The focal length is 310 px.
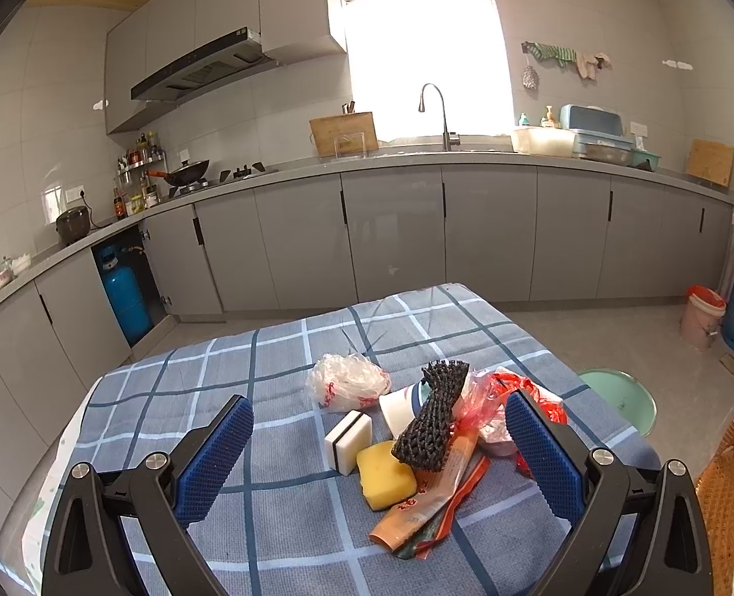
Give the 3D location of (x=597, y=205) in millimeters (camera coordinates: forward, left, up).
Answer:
(1099, -1054, 439)

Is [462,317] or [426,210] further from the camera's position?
[426,210]

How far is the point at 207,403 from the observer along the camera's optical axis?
1.444ft

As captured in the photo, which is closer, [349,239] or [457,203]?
[457,203]

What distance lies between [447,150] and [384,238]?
64.6 centimetres

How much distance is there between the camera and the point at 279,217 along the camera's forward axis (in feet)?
4.542

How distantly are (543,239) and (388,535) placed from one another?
54.04 inches

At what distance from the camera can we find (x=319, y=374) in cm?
40.4

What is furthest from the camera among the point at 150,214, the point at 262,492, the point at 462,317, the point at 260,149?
the point at 260,149

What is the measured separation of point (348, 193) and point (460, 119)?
2.870ft

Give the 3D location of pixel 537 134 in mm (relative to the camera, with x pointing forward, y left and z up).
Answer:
(1054, -721, 711)

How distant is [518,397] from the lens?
0.328ft

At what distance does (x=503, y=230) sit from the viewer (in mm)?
1254

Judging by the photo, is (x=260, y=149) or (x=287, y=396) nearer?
(x=287, y=396)

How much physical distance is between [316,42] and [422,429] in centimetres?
174.7

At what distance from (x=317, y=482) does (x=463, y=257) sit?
121.2 cm

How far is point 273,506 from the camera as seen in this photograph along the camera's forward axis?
10.96 inches

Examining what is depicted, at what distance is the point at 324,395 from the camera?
388mm

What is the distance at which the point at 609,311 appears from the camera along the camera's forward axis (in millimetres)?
1303

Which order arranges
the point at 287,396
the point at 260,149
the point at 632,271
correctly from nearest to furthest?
the point at 287,396 < the point at 632,271 < the point at 260,149

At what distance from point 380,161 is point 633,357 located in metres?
1.412

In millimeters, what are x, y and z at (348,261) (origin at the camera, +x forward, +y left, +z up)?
(1438, 87, 172)

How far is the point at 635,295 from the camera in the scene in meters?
1.250
